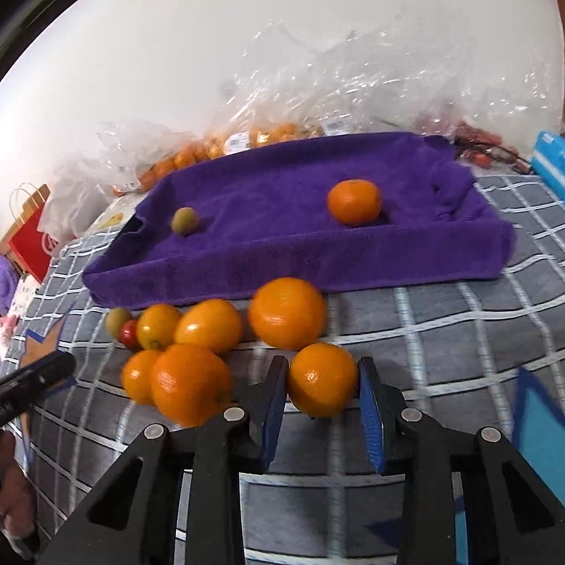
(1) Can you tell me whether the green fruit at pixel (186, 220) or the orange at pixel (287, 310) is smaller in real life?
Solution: The green fruit.
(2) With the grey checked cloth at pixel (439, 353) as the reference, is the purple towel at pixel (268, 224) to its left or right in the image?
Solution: Left.
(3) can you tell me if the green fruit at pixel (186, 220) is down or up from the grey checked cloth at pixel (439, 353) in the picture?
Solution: Up.
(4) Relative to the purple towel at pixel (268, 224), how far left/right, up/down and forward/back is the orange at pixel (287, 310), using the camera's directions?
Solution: 1.1 inches to the right, then 2.7 inches down, then 3.5 inches back.
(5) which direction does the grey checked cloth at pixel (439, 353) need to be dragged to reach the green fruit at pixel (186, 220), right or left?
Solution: Left.
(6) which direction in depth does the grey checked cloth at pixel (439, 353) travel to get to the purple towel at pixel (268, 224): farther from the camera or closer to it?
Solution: Farther.
